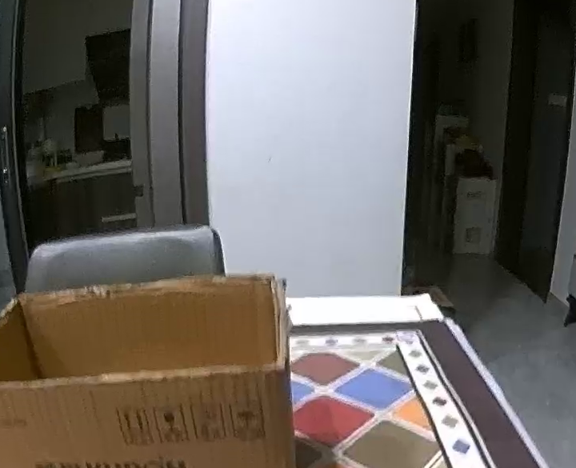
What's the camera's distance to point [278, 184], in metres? 1.470 m
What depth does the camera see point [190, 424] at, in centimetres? 24.9 cm
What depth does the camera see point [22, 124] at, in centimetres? 159.6 cm
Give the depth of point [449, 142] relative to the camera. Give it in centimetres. 372.4 cm
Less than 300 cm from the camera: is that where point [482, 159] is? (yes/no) No
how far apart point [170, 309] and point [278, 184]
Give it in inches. 43.5 in
